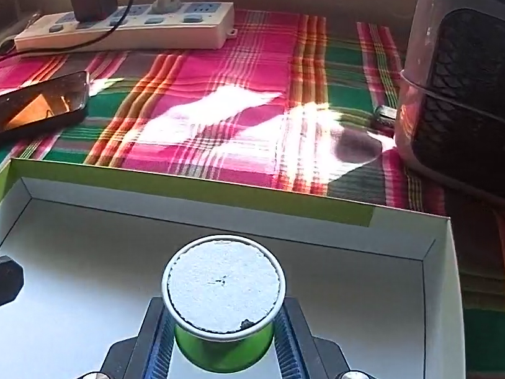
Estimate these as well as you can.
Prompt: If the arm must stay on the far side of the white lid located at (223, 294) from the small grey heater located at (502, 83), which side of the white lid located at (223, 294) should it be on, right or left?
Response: left

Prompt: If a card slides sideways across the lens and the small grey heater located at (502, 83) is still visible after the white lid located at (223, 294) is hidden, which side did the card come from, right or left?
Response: left

